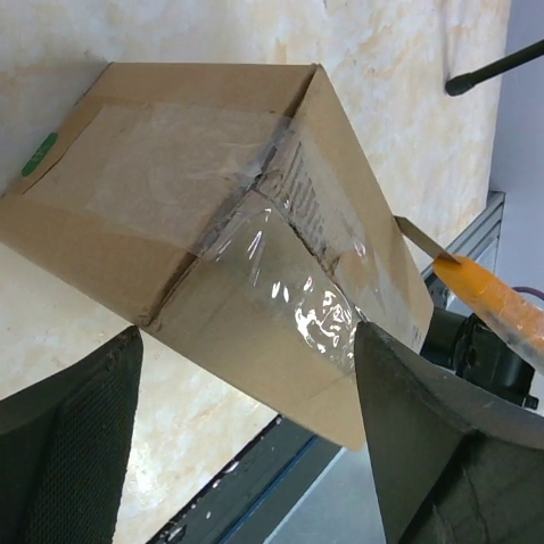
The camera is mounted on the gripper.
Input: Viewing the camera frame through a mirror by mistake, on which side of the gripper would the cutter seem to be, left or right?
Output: Left.
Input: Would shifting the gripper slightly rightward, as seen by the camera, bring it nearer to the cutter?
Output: Yes.
